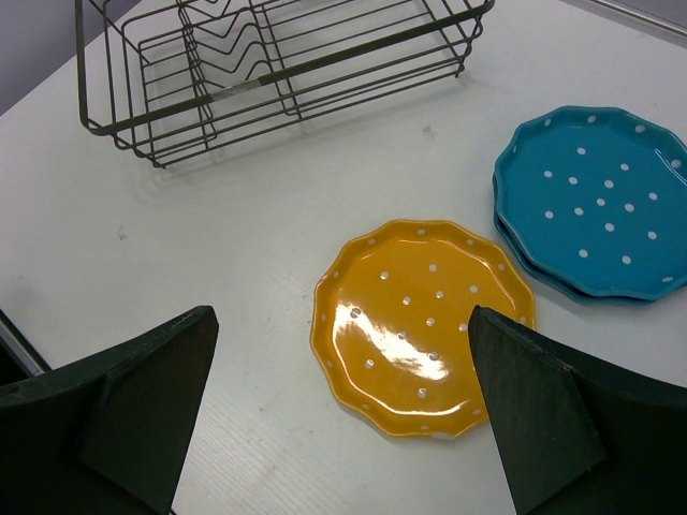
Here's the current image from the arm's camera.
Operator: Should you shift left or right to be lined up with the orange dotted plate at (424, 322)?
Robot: Right.
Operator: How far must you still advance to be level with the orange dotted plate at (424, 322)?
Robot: Approximately 121 mm.
